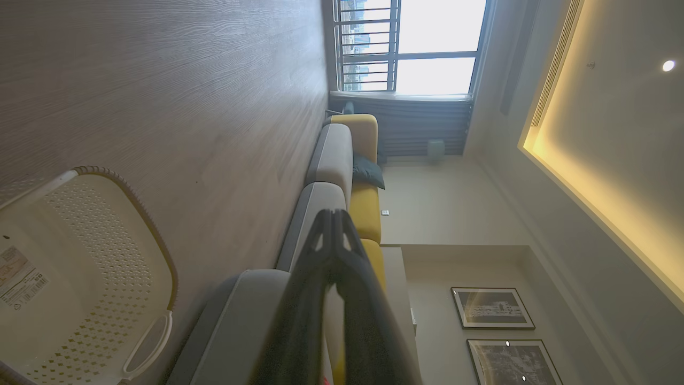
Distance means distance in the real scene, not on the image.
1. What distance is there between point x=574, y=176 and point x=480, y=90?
1.57 meters
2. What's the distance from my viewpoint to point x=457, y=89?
3.83 meters
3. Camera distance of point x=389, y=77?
3.79 meters
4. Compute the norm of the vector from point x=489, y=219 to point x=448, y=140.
1.48 meters
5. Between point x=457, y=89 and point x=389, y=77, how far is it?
1.03 meters
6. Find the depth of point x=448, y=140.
4.02 meters
